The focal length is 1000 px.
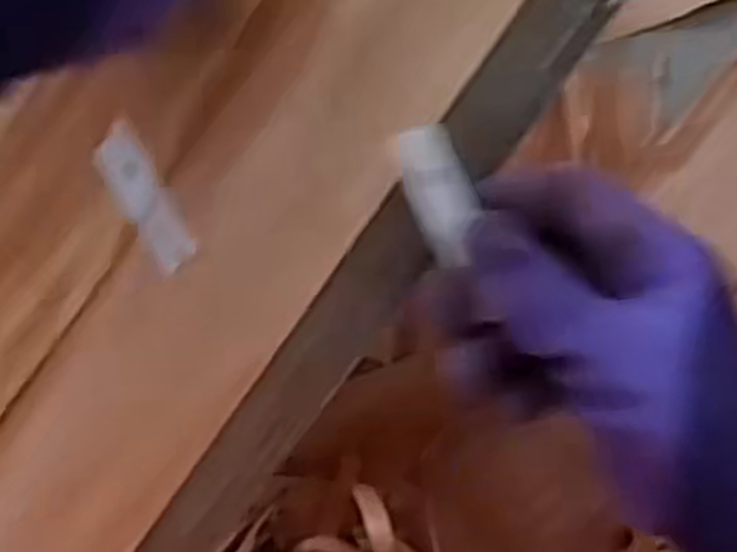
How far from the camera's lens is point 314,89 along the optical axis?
34.2cm

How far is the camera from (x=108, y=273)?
1.078 ft

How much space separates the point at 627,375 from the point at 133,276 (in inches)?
6.29

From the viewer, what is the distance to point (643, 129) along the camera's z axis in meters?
1.23

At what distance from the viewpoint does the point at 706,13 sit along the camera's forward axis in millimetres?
1235

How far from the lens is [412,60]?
1.135 ft

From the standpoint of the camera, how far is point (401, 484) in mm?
1166

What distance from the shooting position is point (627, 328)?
27.8 cm

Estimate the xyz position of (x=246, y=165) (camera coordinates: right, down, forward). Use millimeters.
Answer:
(-41, -38, 339)

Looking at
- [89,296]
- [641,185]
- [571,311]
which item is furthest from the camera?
[641,185]

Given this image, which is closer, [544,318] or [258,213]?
[544,318]

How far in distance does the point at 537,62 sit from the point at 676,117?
94.3cm

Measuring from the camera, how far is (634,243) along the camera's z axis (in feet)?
0.92

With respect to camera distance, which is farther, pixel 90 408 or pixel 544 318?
pixel 90 408

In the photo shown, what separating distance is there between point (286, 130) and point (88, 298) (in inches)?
3.43

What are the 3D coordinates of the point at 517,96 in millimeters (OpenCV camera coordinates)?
(52, -63, 352)

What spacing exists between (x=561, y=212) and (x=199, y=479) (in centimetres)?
14.9

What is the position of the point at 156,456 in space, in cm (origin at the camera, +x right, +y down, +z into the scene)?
(-7.0, 6.0, 33.3)

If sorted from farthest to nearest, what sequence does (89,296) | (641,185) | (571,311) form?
(641,185) > (89,296) > (571,311)

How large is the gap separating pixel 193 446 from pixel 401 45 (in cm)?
15.4

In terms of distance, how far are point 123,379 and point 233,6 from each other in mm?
130

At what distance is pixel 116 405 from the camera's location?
330 millimetres

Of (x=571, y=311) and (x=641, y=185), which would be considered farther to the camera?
(x=641, y=185)
